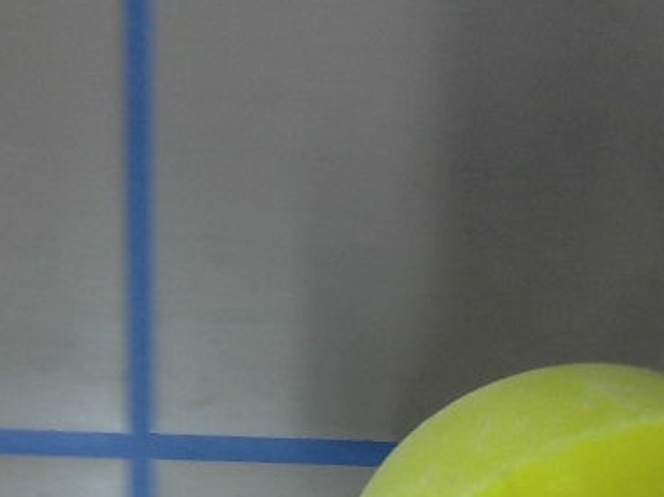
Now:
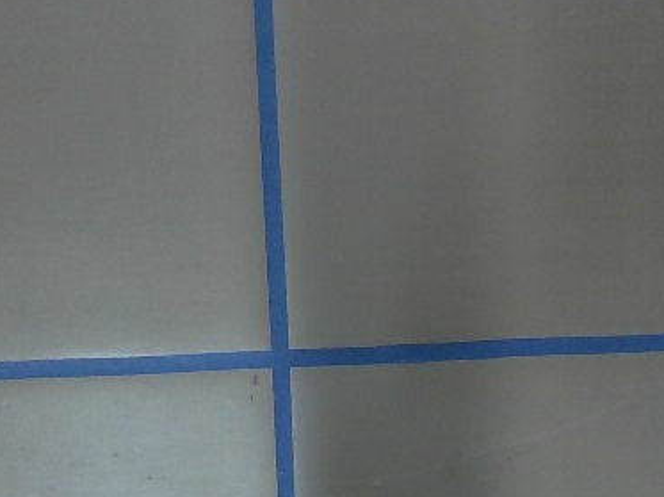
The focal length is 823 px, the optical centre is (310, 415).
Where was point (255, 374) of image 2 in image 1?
out of view
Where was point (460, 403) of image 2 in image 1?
out of view
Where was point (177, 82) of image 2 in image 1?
[652, 67]
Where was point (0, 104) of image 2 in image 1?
[394, 72]
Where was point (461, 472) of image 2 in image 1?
out of view
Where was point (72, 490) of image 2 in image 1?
out of view
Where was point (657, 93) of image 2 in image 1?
out of view
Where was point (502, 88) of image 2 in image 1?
out of view
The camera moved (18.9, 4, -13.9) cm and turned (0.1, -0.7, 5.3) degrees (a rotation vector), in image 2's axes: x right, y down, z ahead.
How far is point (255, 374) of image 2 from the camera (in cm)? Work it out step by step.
Match in image 1: out of view, so can't triangulate
Depth by eye ≈ 46.4 cm
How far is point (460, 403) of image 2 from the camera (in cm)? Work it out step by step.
Match in image 1: out of view, so can't triangulate
Depth by eye ≈ 46.7 cm
